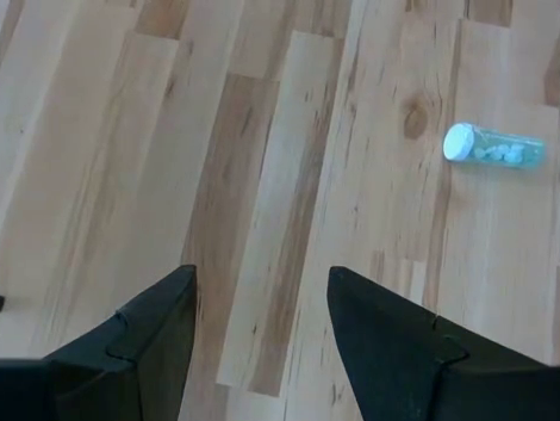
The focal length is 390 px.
Estimate the physical length of the translucent green bottle from the picture. Tell me briefly.
Answer: Looks like 7 centimetres.
Is the translucent green bottle's width bigger than 1 centimetre? True or false?
Answer: true
